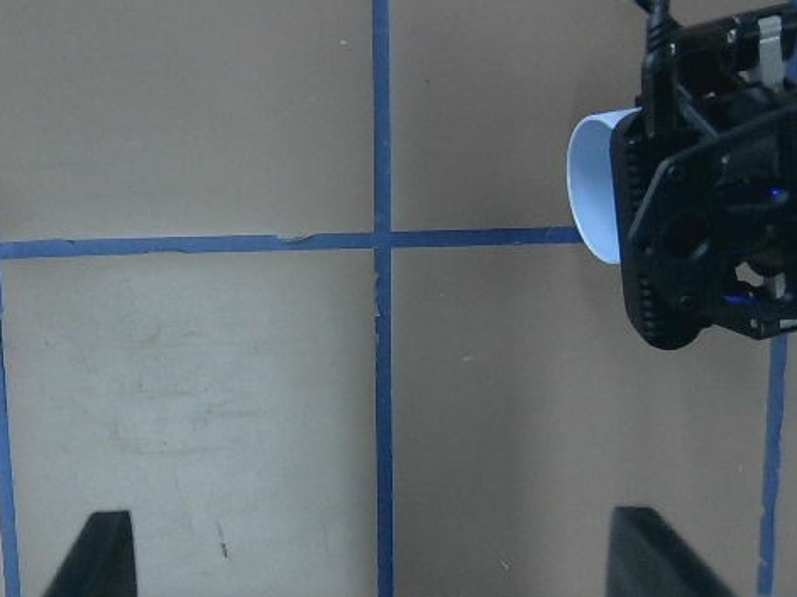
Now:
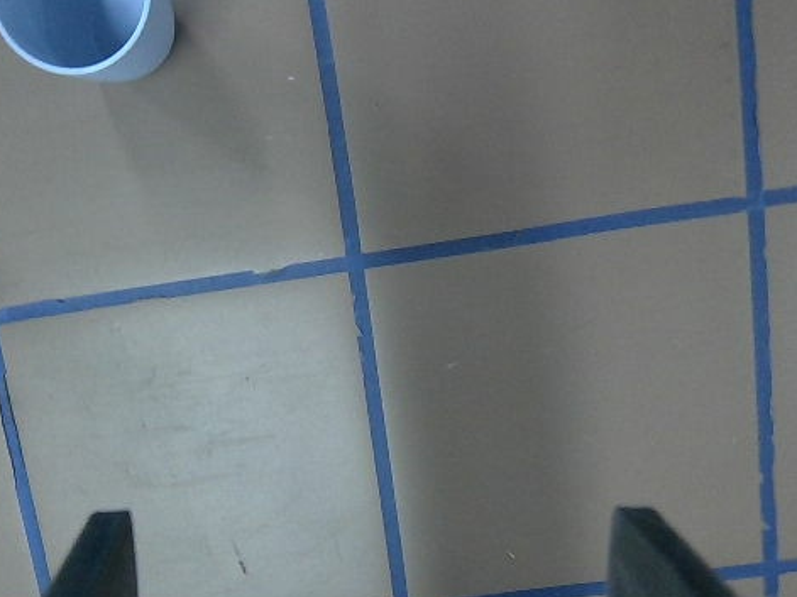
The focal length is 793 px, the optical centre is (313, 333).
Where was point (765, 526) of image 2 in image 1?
[762, 562]
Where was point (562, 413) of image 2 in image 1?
[575, 422]
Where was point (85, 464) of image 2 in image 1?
[71, 419]
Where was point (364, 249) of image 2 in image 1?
[393, 227]
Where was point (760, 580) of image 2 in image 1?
out of view
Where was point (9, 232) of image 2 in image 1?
[28, 163]
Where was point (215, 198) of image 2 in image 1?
[249, 156]
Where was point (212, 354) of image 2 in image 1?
[223, 317]
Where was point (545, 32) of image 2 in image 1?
[603, 33]
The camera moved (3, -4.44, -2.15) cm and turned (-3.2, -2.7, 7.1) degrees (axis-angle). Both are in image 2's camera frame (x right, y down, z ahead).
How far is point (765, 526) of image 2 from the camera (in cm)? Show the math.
In image 1: (762, 562)
Lens distortion: small
Without the rotation = (762, 562) rotated by (3.2, 2.7, -7.1) degrees = (829, 461)
Disparity in y = 461 - 526 = -65 px
Pixels from centre = 461 - 333 = 128 px
Depth = (focal length * move down - pixels from centre * move ahead) / disparity = (793 * (-4.44) - 128 * (-2.15)) / (-65) = (-3520.92 - (-275.2)) / (-65) = -3245.72 / (-65) = 49.9 cm
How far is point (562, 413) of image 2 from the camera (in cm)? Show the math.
In image 1: (575, 422)
Lens distortion: small
Without the rotation = (575, 422) rotated by (3.2, 2.7, -7.1) degrees = (622, 343)
Disparity in y = 343 - 413 = -70 px
Pixels from centre = 343 - 333 = 10 px
Depth = (focal length * move down - pixels from centre * move ahead) / disparity = (793 * (-4.44) - 10 * (-2.15)) / (-70) = (-3520.92 - (-21.5)) / (-70) = -3499.42 / (-70) = 50.0 cm
